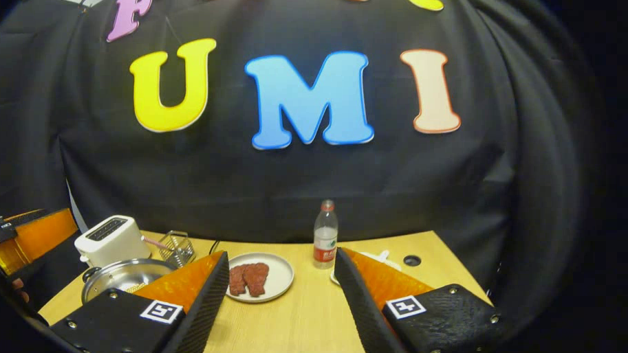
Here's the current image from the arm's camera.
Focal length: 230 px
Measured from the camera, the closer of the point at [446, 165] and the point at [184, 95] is the point at [184, 95].
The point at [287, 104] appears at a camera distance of 55.6 cm.
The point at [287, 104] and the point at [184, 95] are 30.3 cm apart.
